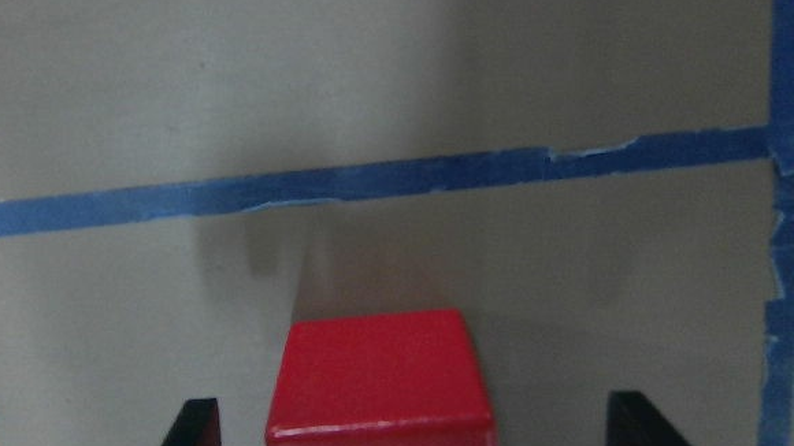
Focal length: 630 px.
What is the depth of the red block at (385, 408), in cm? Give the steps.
True size ≈ 5.0 cm
Opposite edges: (271, 408), (489, 408)
Size in the image = 489 - 271 = 218 px
Distance from the camera = focal length * true size / size in the image = 630 * 5.0 / 218 = 14.4 cm
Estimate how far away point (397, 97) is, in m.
0.17
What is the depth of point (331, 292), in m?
0.18
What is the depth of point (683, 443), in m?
0.12
